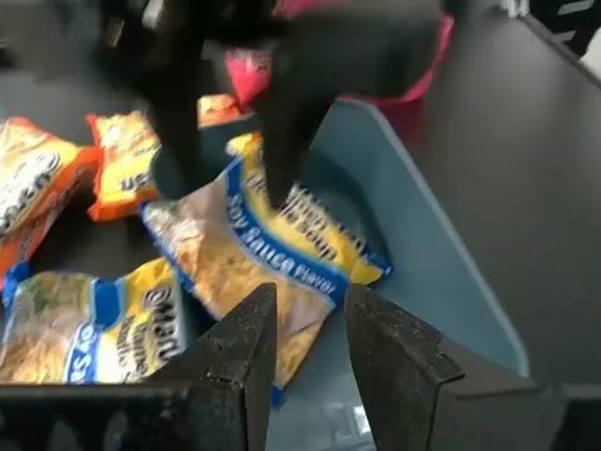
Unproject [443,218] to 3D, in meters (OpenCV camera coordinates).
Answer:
(0.069, -0.003, 0.201)

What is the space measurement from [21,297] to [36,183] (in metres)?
0.105

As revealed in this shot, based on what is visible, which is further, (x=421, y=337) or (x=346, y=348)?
(x=346, y=348)

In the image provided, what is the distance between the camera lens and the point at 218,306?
0.687ft

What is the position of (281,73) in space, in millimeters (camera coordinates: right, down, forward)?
(-8, -59, 158)

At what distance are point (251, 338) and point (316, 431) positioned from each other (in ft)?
0.561

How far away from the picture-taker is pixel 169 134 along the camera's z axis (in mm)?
212

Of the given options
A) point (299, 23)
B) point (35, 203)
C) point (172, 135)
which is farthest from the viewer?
point (35, 203)

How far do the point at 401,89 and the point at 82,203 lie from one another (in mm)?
292

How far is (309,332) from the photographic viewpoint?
228mm

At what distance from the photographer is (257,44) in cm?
16.7

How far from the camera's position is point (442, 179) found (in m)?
0.324

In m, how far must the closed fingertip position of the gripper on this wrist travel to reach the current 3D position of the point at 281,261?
0.116

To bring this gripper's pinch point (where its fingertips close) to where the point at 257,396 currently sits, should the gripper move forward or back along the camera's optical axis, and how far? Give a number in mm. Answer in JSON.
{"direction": "back", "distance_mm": 41}

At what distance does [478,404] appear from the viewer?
1.95 inches

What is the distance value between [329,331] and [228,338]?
0.609 ft

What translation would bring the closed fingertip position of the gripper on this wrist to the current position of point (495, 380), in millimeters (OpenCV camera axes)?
(25, 2, -50)

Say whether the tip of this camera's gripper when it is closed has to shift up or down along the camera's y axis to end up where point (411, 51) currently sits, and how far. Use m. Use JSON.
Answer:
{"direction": "up", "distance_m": 0.072}

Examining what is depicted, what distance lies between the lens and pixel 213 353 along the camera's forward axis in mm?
66

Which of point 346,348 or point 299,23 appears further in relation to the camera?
point 346,348

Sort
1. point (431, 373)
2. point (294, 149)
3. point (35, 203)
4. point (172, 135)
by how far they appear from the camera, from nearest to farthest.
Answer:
point (431, 373) → point (294, 149) → point (172, 135) → point (35, 203)

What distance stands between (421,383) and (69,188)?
315 millimetres

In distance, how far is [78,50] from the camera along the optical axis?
12.2cm

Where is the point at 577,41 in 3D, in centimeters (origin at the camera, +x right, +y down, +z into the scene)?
(41.0, -27.2, 62.4)

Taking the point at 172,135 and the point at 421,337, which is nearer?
the point at 421,337

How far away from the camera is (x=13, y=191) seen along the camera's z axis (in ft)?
0.927
